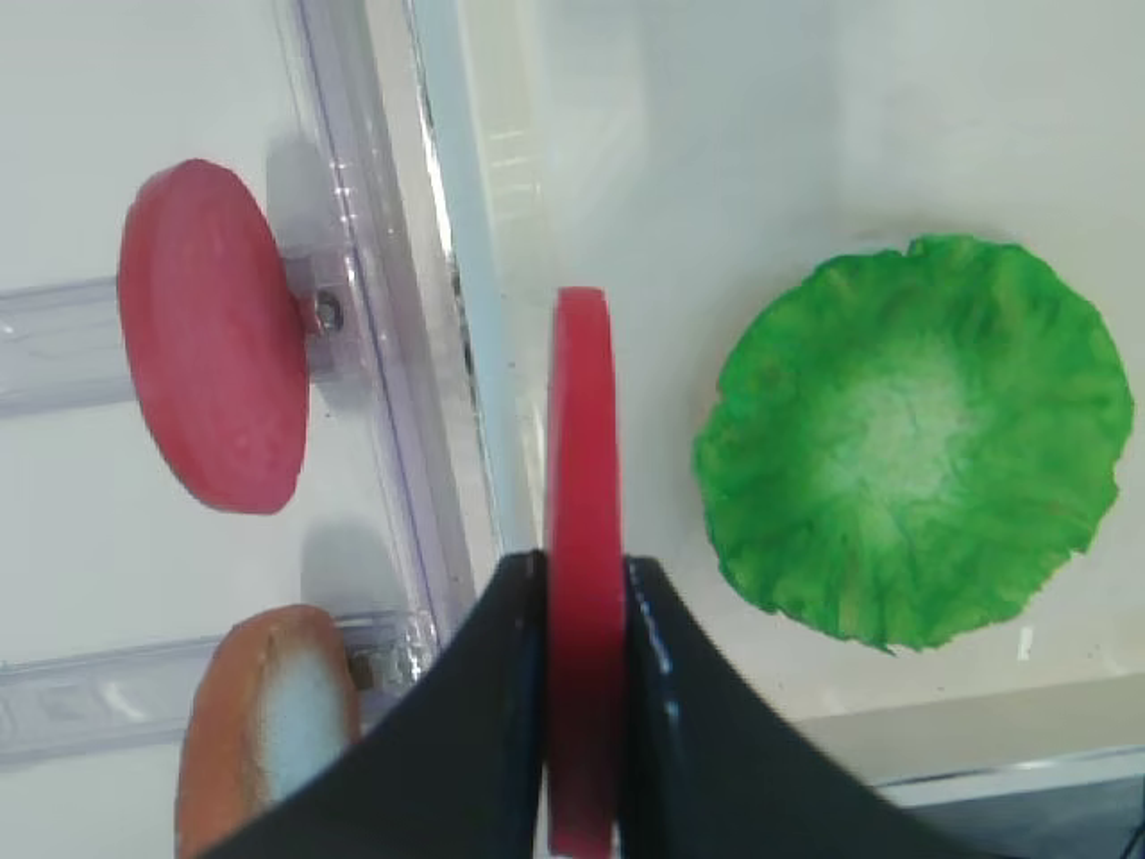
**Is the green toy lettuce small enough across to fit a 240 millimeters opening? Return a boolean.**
True

